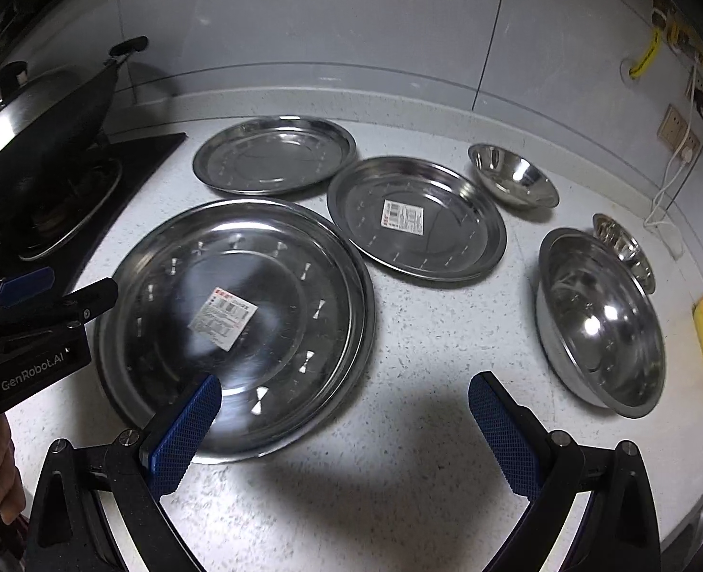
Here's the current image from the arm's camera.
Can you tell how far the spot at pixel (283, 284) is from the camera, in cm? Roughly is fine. 22 centimetres or so.
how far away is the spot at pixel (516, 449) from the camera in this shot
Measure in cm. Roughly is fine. About 7 centimetres from the camera.
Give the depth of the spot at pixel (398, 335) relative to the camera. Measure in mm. Roughly 200 millimetres.
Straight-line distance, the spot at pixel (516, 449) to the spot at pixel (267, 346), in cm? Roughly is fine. About 16 centimetres apart.
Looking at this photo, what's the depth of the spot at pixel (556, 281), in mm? Somewhere near 212 millimetres.
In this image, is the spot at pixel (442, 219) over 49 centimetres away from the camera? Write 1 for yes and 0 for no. 0
